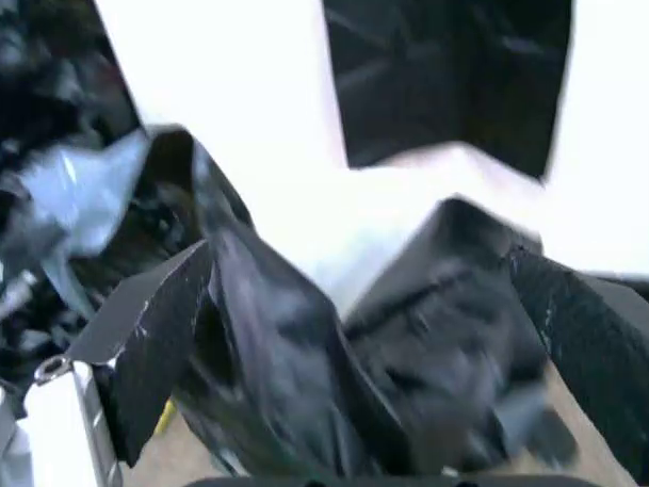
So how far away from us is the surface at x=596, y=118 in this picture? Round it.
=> 44 centimeters
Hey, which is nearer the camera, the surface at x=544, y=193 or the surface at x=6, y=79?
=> the surface at x=544, y=193
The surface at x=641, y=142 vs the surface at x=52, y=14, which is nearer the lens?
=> the surface at x=641, y=142
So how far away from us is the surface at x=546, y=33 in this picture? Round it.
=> 36 centimeters
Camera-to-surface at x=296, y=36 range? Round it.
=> 53 centimeters
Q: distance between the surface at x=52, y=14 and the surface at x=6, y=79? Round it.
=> 14 centimeters
